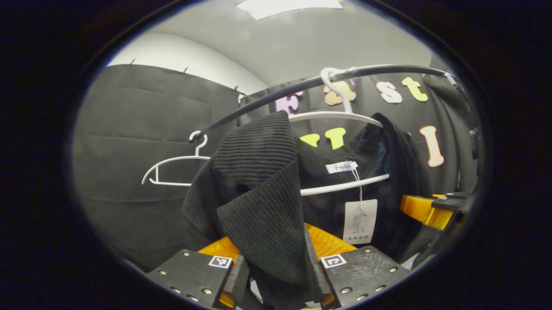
whether the spot at pixel <237, 122> is farther from the viewer than the black ribbed garment at <258, 172>
yep
Locate the black rail with one point.
<267, 101>
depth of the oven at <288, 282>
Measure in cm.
no oven visible
